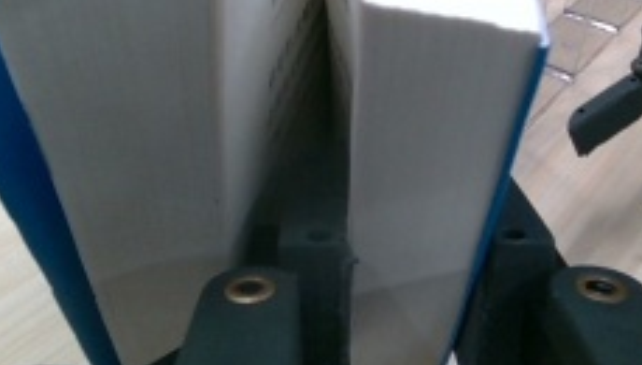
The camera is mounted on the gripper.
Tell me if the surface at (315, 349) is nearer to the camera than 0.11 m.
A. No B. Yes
B
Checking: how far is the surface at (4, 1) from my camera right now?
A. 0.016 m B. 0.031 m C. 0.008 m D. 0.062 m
D
